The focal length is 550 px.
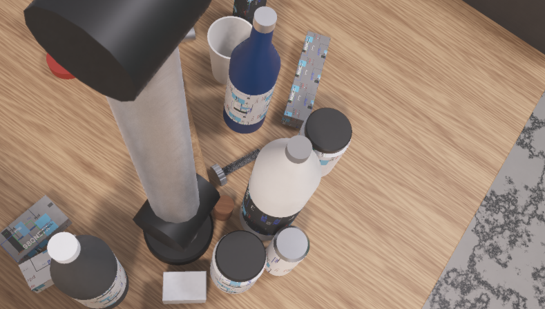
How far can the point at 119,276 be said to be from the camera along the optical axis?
747mm

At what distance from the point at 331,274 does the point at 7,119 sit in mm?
599

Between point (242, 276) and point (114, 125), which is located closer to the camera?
point (242, 276)

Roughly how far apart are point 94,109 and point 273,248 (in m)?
0.41

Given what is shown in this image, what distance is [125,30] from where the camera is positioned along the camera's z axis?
0.32 metres

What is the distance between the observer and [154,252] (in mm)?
849

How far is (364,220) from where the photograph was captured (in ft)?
3.12

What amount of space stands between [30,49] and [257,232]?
20.51 inches

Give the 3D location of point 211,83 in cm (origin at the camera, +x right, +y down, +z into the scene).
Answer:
(-11.2, -12.8, 100.2)

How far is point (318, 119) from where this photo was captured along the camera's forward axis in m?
0.86

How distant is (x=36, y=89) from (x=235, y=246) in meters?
0.46

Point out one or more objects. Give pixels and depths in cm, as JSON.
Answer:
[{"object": "jar", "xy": [327, 135], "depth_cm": 85.4}, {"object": "box", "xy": [184, 287], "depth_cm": 82.2}, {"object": "bottle", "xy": [252, 75], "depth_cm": 79.3}]

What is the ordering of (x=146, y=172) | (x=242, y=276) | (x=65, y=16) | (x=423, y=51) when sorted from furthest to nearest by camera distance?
(x=423, y=51) > (x=242, y=276) > (x=146, y=172) > (x=65, y=16)

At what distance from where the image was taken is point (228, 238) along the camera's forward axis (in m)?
0.78

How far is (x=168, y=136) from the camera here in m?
0.48

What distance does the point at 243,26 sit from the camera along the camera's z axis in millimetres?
939

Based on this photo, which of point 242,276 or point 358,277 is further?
point 358,277

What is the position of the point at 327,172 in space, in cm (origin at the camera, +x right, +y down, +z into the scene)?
(9.4, 3.1, 94.6)
